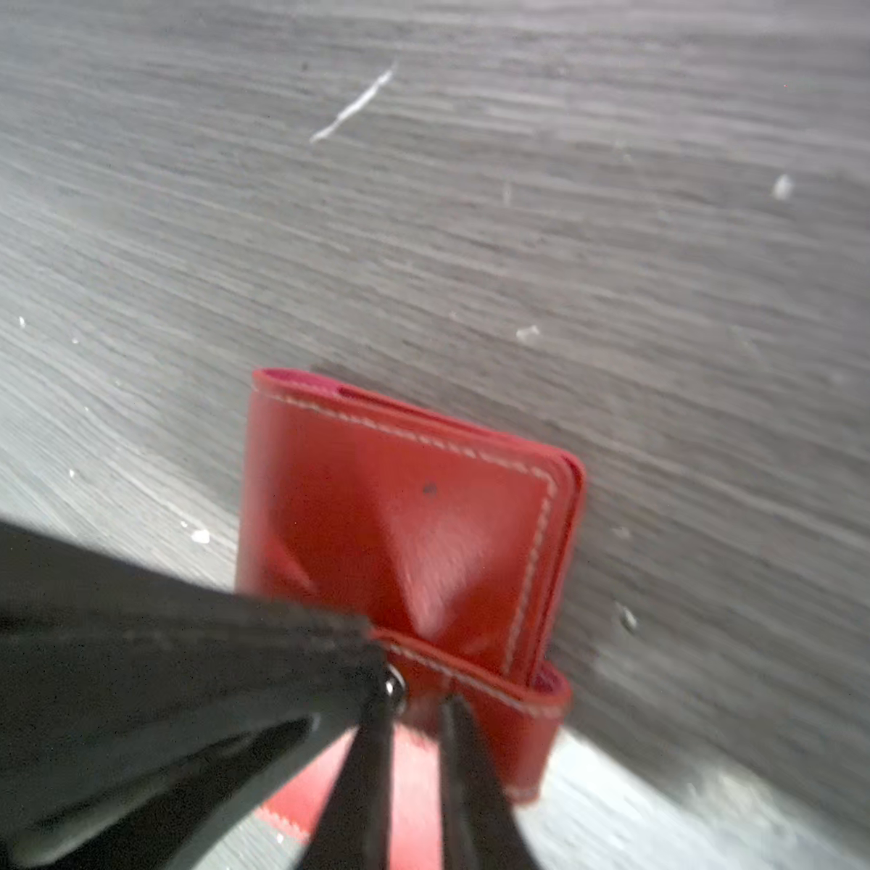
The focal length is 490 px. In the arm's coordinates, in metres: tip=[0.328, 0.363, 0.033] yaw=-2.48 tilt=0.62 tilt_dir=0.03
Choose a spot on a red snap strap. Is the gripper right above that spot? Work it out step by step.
Red snap strap: pixel (505, 700)
Going straight down, the gripper lands at: (431, 716)
Gap right in the image ~ 0.016 m
Gap up in the image ~ 0.009 m
Image right, in the arm's axes = (cos(yaw), sin(yaw)) = (cos(-2.48), sin(-2.48)) = (-0.789, -0.614)
Image up, in the arm's axes = (-sin(yaw), cos(yaw)) = (0.614, -0.789)
Move = gap right * image right + gap up * image up = 0.016 * (-0.789, -0.614) + 0.009 * (0.614, -0.789) = (-0.007, -0.017) m
New position = tip + move = (0.328, 0.363) + (-0.007, -0.017) = (0.321, 0.346) m
Length of the move = sqrt((-0.007)**2 + (-0.017)**2) = 0.018 m
Lined up (within 0.02 m)? 0.018 < 0.02, so yes
